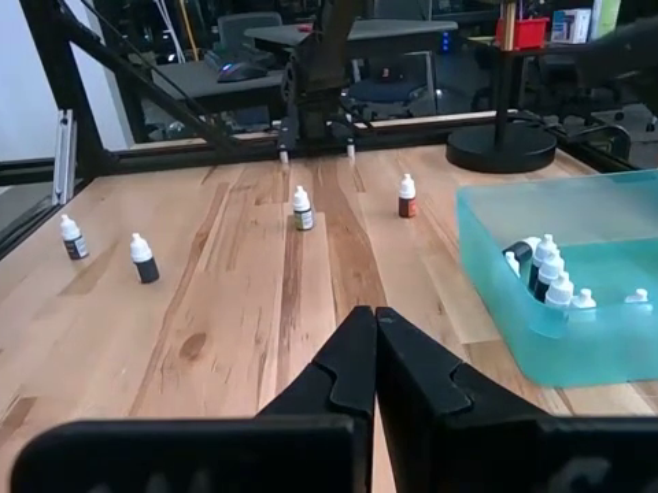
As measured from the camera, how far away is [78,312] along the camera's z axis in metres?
0.39

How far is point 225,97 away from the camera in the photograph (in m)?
1.05

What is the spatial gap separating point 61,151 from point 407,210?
0.52 meters

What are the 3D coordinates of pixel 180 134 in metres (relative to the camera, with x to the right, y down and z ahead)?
(-0.338, -0.254, 1.018)

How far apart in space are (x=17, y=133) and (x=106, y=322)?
2543mm

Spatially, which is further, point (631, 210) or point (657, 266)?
point (631, 210)

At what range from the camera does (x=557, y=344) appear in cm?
25.5

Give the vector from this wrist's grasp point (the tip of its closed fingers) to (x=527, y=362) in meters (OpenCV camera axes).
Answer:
(0.112, 0.054, 0.168)

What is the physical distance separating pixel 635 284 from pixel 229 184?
1.674 feet

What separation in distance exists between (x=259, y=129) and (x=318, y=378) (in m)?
0.84

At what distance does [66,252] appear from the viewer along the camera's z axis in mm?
504

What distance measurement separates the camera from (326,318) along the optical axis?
0.36m

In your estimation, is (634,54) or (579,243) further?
(579,243)

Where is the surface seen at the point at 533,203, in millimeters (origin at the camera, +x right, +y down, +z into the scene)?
(187, -39, 404)

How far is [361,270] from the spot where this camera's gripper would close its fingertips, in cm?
30.5

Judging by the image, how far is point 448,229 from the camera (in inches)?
18.48

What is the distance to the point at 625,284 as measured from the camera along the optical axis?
360mm

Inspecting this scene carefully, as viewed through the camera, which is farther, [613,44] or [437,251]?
[437,251]

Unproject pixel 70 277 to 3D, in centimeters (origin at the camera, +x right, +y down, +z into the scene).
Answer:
(-26.1, 3.1, 45.1)

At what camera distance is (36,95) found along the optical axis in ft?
8.11

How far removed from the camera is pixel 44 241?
0.54m

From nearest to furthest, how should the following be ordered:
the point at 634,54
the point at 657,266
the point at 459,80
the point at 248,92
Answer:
the point at 634,54 → the point at 657,266 → the point at 248,92 → the point at 459,80

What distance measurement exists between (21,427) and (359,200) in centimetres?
40.0

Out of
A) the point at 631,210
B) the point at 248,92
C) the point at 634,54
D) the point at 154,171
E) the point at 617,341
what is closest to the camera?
the point at 634,54

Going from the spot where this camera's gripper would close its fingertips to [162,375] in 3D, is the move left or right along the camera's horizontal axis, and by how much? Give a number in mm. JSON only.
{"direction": "left", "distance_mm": 129}

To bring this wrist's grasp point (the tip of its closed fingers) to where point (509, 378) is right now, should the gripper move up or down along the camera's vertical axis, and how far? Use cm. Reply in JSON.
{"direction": "down", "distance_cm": 6.6}

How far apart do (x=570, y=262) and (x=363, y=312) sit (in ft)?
1.19
